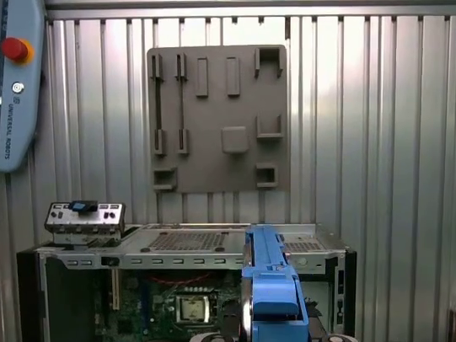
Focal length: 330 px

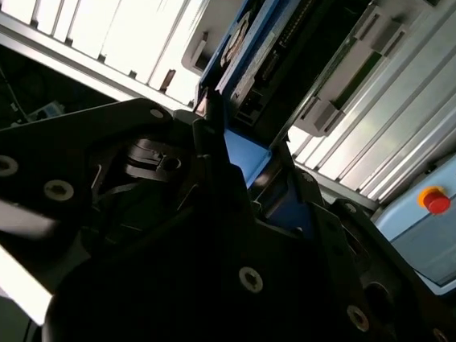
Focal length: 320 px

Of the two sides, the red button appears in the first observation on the left.
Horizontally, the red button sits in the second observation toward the right.
